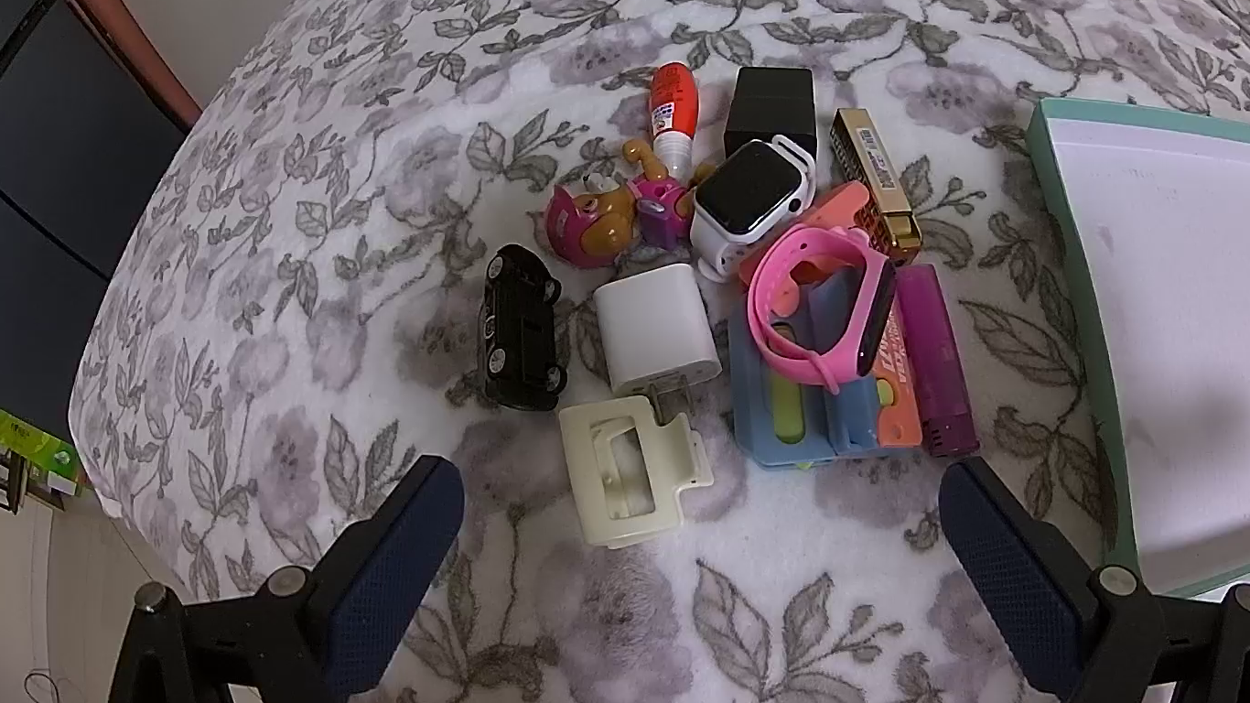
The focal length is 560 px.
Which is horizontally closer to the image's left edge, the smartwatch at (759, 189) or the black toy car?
The black toy car
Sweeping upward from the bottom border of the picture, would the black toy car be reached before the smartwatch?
Yes
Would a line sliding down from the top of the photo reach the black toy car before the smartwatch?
No
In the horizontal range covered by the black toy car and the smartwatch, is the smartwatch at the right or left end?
Right
